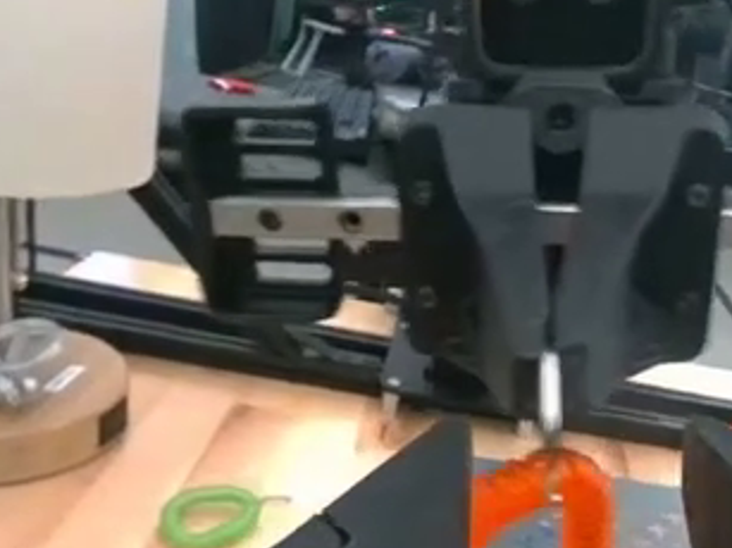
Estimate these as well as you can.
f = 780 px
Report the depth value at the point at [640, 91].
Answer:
The estimated depth of the point at [640, 91] from the camera is 19 centimetres.
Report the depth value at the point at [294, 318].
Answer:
The estimated depth of the point at [294, 318] from the camera is 22 centimetres.
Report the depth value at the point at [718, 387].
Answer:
The estimated depth of the point at [718, 387] from the camera is 69 centimetres.
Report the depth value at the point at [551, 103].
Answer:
The estimated depth of the point at [551, 103] from the camera is 19 centimetres.
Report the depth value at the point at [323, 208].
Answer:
The estimated depth of the point at [323, 208] from the camera is 20 centimetres.
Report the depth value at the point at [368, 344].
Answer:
The estimated depth of the point at [368, 344] from the camera is 66 centimetres.
